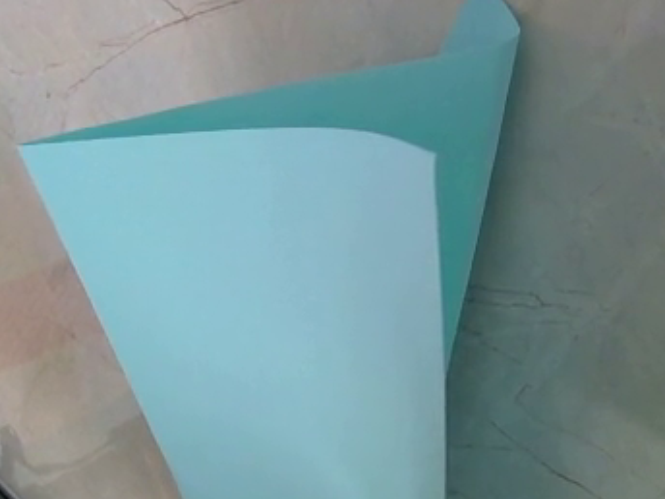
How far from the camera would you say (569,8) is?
0.091 m

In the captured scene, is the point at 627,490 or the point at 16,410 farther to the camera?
the point at 16,410

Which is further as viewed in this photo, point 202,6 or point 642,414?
point 202,6

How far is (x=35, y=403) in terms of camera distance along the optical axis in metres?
0.336

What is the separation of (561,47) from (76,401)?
9.72 inches

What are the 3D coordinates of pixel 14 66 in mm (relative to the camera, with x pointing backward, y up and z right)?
(-224, 50, -87)

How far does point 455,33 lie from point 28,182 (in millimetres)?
181

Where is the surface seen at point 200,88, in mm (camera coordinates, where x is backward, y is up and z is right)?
(-157, 32, -26)

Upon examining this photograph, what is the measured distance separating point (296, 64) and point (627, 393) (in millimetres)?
76

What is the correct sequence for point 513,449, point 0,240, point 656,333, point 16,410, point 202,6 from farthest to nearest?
1. point 16,410
2. point 0,240
3. point 202,6
4. point 513,449
5. point 656,333

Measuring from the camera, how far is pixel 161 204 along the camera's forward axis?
12.6cm

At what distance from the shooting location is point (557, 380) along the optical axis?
0.363 ft

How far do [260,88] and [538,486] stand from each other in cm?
8.6

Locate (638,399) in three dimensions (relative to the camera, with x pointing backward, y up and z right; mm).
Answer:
(-100, -21, 42)

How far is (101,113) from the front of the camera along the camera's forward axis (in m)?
0.194

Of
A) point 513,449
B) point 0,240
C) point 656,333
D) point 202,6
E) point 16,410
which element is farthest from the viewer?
point 16,410

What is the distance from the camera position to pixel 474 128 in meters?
0.101

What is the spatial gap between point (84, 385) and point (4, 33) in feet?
0.397

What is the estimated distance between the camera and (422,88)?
0.099 meters

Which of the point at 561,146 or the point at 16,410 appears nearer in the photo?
the point at 561,146

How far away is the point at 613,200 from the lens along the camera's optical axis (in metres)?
0.094

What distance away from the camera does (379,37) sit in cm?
11.6
